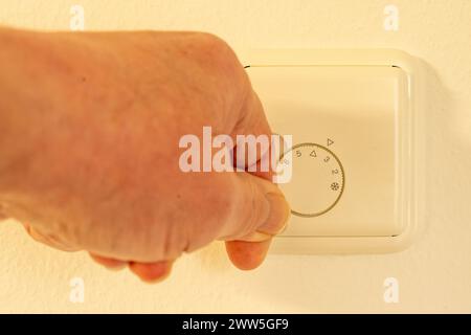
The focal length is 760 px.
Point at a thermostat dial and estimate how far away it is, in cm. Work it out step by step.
Location: (313, 179)
Edge pixels: (309, 143), (316, 216)
Span in pixels = √((316 − 309)² + (216 − 143)²) = 73 px
Real span ≈ 2.9 cm
Depth = focal length × real span ÷ span in pixels = 760 × 2.9 ÷ 73 = 30.2 cm
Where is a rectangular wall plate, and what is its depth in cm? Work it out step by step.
Location: (346, 146)
Edge pixels: (326, 51), (367, 252)
Span in pixels = √((367 − 326)² + (252 − 51)²) = 205 px
Real span ≈ 8.2 cm
Depth = focal length × real span ÷ span in pixels = 760 × 8.2 ÷ 205 = 30.4 cm
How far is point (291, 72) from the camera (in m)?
0.30
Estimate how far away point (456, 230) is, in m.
0.31
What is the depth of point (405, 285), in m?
0.31
